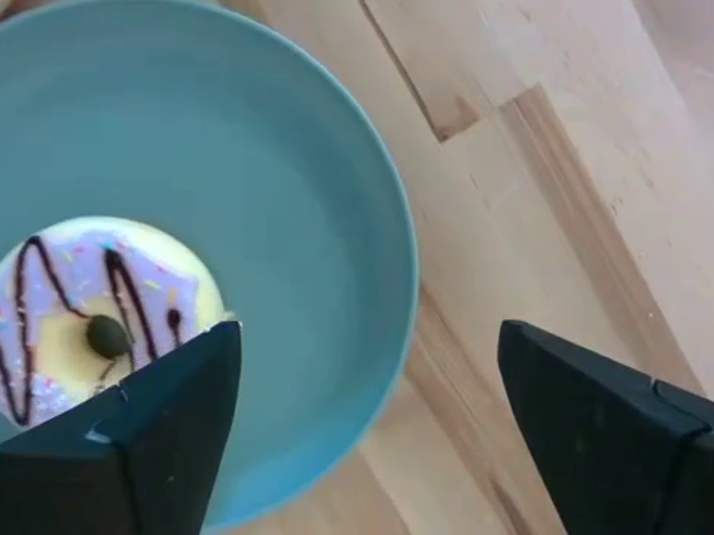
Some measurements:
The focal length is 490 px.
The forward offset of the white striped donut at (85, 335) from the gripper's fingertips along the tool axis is 5 cm.
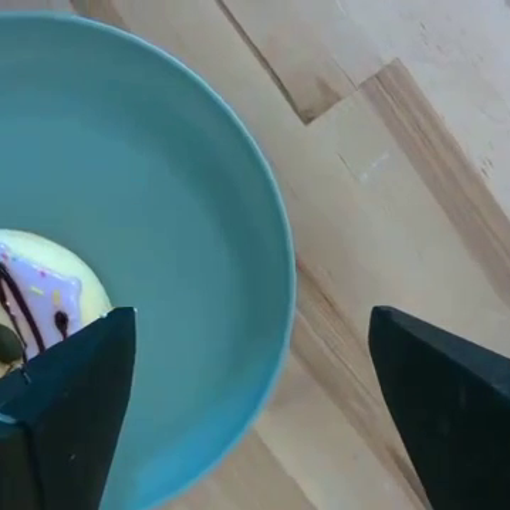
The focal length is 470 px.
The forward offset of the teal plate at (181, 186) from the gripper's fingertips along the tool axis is 8 cm.
